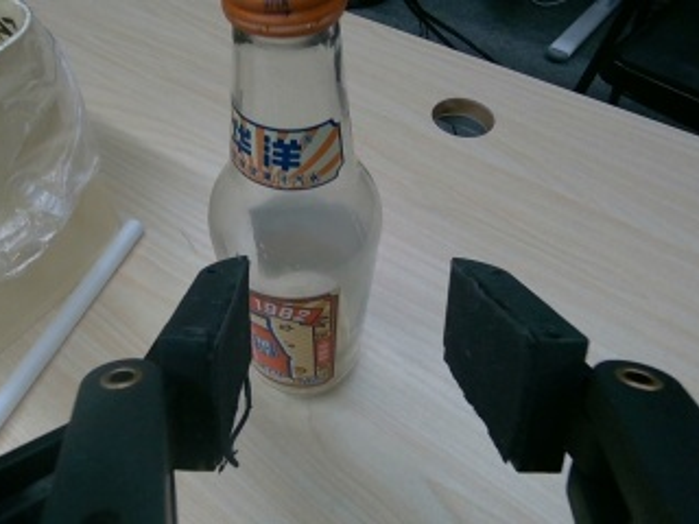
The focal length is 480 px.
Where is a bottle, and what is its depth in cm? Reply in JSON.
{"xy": [298, 208], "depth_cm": 13.9}
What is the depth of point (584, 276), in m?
0.29
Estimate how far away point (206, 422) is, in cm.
7.3
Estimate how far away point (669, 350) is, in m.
0.26
